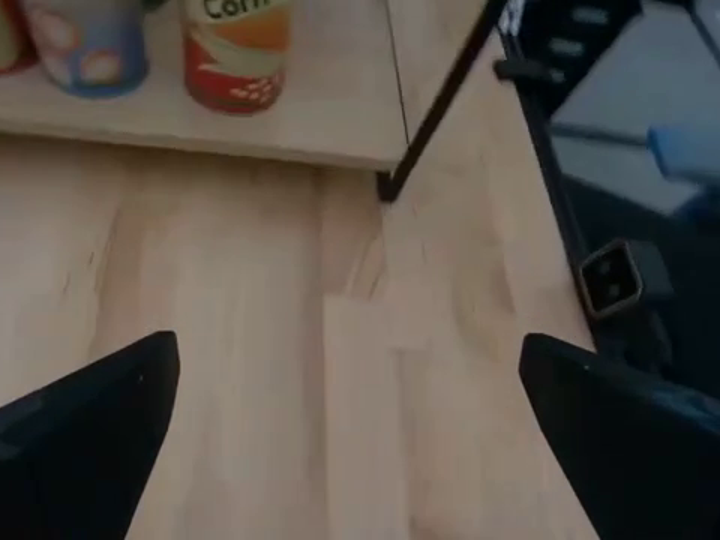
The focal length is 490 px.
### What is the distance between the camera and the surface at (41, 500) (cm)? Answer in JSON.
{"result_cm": 5.7}

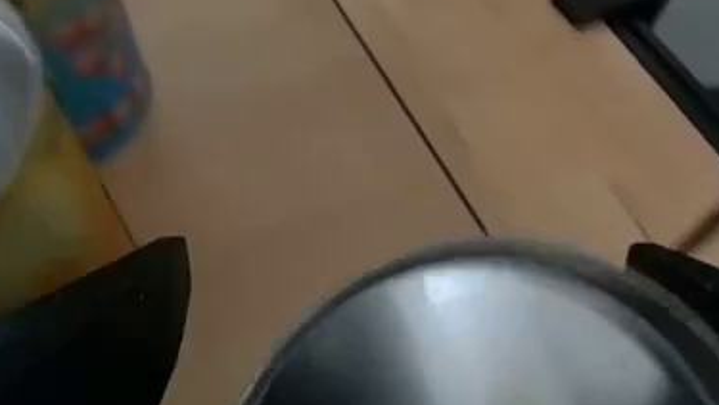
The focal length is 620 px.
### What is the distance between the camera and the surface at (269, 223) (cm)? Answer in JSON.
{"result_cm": 21.9}

